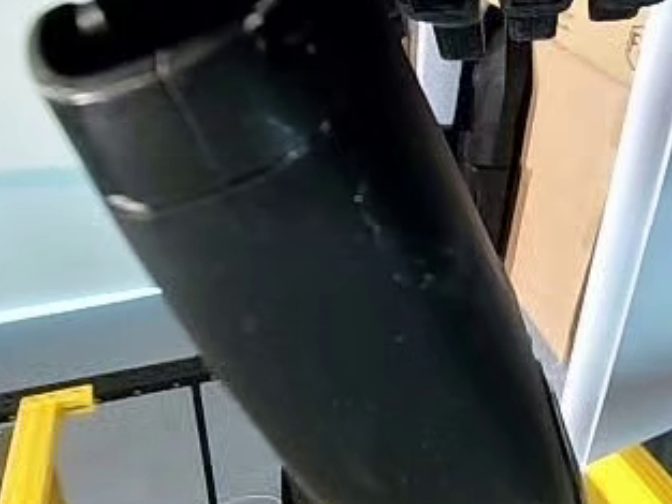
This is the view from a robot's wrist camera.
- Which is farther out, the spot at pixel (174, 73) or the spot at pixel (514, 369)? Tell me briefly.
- That would be the spot at pixel (514, 369).
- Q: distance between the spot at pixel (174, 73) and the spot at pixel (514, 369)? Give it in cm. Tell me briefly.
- Roughly 4.8 centimetres.
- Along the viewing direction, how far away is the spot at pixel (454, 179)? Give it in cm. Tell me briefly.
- 7.1 centimetres.
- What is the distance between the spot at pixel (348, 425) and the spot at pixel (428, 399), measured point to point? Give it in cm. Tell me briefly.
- They're about 0.9 centimetres apart.
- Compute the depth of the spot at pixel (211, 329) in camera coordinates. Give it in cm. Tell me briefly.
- Depth: 6.9 centimetres.
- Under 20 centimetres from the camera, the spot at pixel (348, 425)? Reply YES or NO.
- YES.
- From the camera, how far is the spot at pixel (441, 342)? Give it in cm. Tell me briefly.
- 6.8 centimetres.
